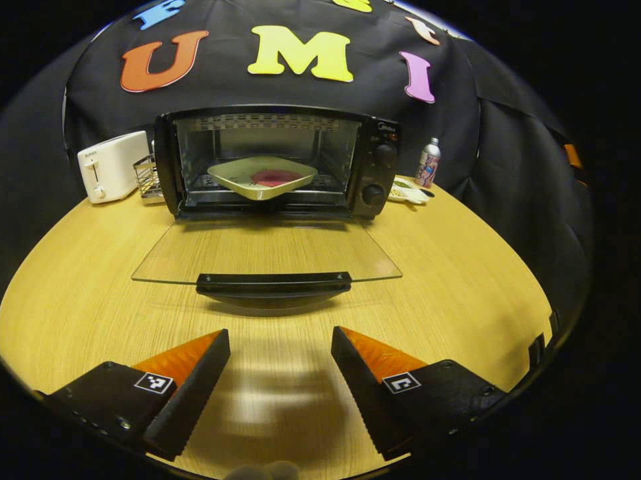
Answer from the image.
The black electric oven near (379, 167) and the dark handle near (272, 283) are 22 cm apart.
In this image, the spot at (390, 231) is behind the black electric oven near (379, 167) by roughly 7 cm.
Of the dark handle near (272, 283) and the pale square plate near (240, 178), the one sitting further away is the pale square plate.
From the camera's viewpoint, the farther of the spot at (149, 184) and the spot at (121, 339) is the spot at (149, 184).
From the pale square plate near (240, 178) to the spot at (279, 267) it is 17 cm.
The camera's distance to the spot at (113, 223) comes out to 25 cm.
